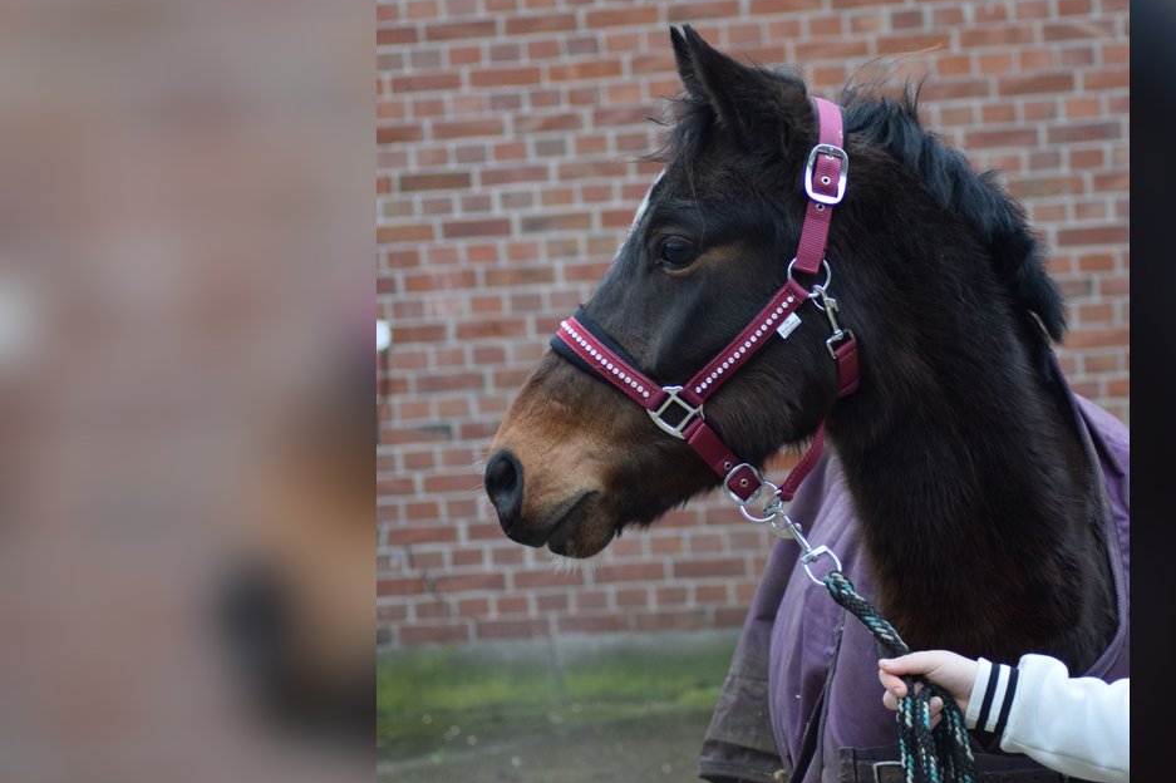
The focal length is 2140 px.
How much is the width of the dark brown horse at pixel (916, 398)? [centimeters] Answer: About 56.7 cm.
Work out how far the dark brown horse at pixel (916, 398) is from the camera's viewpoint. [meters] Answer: About 2.213 m.
